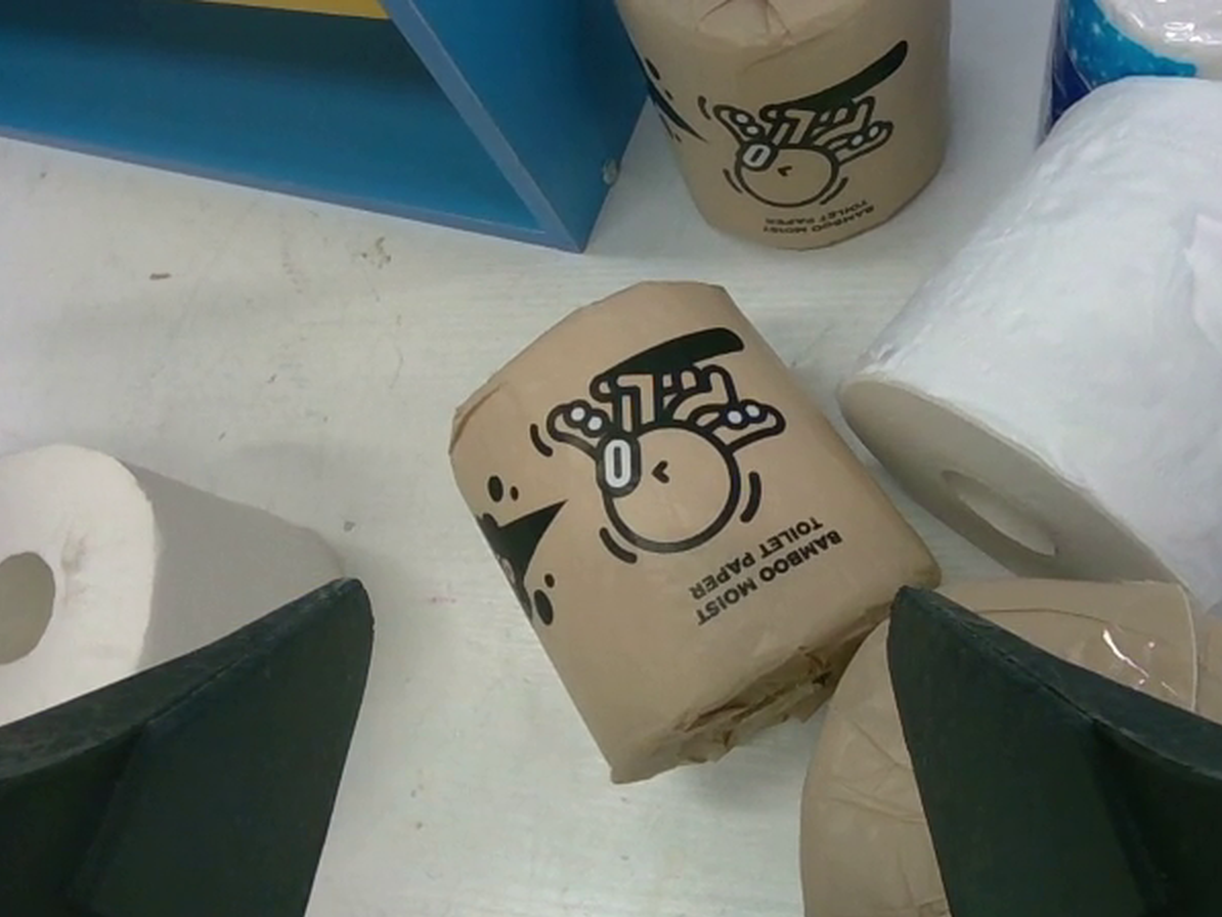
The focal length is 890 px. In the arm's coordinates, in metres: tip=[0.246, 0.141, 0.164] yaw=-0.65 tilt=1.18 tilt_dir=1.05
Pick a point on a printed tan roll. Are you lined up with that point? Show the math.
Printed tan roll: pixel (707, 547)
Where the gripper would land, going straight down: (713, 643)
Error right in the image ≈ -0.001 m
Error up in the image ≈ 0.023 m
Image right, in the arm's axes = (cos(yaw), sin(yaw)) = (cos(-0.65), sin(-0.65)) = (0.796, -0.605)
Image up, in the arm's axes = (-sin(yaw), cos(yaw)) = (0.605, 0.796)
Move = error right · image right + error up · image up = -0.001 · (0.796, -0.605) + 0.023 · (0.605, 0.796) = (0.013, 0.019) m
Goal = tip + move = (0.246, 0.141) + (0.013, 0.019) = (0.259, 0.160) m
Distance to move = √(0.013² + 0.019²) = 0.023 m
Lined up (within 0.02 m)? 0.023 ≥ 0.02, so no
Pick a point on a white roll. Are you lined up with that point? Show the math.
White roll: pixel (1118, 387)
Where the gripper would land, going straight down: (713, 643)
Error right in the image ≈ 0.092 m
Error up in the image ≈ 0.050 m
Image right, in the arm's axes = (cos(yaw), sin(yaw)) = (cos(-0.65), sin(-0.65)) = (0.796, -0.605)
Image up, in the arm's axes = (-sin(yaw), cos(yaw)) = (0.605, 0.796)
Move = error right · image right + error up · image up = 0.092 · (0.796, -0.605) + 0.050 · (0.605, 0.796) = (0.103, -0.016) m
Goal = tip + move = (0.246, 0.141) + (0.103, -0.016) = (0.349, 0.125) m
Distance to move = √(0.103² + (-0.016)²) = 0.104 m
Lined up (within 0.02 m)? 0.104 ≥ 0.02, so no
